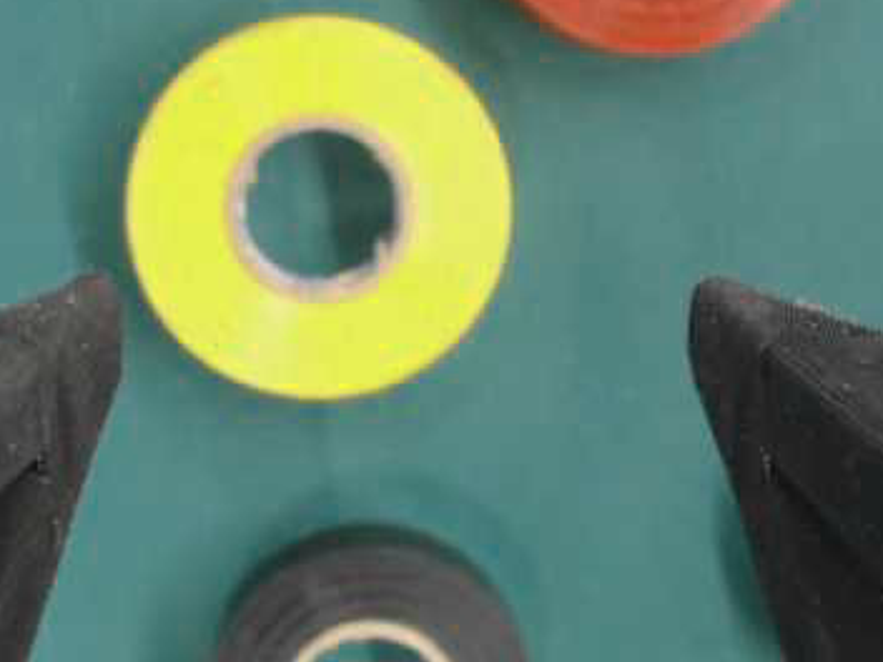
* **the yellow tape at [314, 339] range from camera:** 317 millimetres.
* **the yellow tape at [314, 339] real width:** 76 millimetres.
